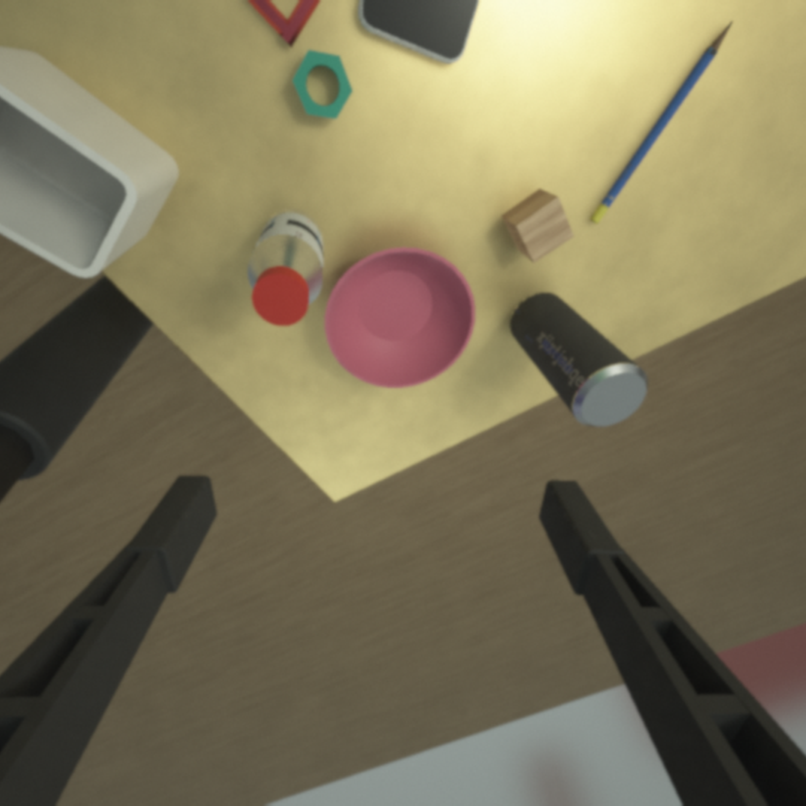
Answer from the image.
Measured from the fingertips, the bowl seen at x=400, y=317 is 10.3 in away.
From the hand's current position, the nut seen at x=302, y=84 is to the left.
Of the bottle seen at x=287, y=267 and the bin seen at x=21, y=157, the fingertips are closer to the bottle.
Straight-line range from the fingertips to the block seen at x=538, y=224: 10.4 in.
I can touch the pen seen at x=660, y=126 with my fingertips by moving 8.0 in to the right, 5.2 in up and 10.0 in forward.
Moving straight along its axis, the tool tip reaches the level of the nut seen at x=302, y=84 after 8.4 in.
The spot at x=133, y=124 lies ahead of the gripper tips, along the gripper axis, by 8.7 in.
